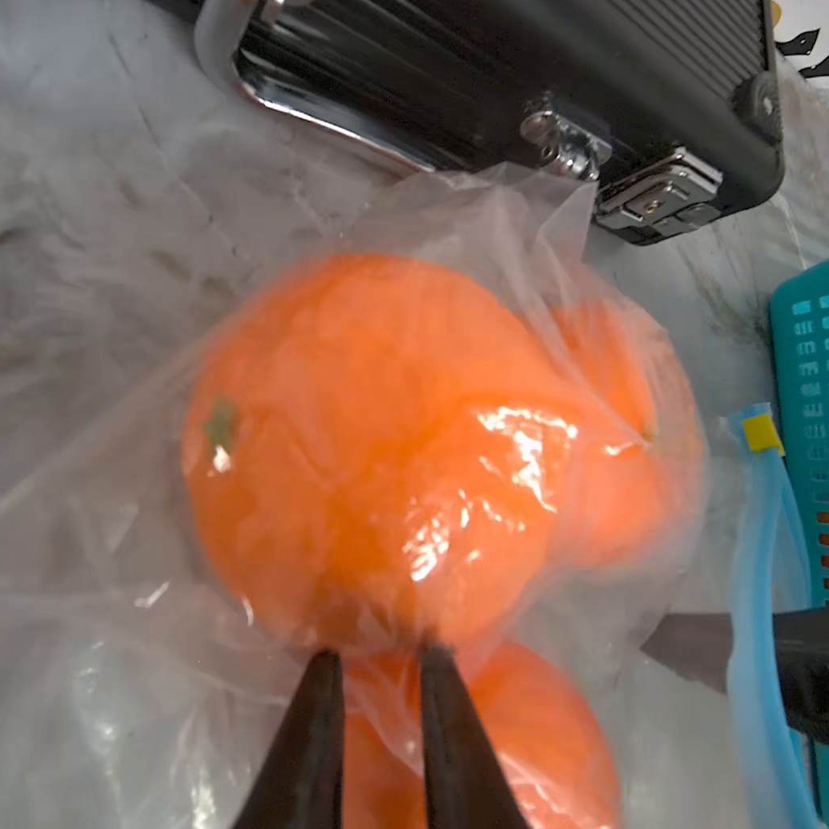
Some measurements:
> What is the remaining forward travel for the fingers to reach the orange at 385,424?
0.013m
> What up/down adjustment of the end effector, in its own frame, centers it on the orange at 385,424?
0.041m up
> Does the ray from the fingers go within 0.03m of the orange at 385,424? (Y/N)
N
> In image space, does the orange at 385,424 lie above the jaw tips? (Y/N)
Y
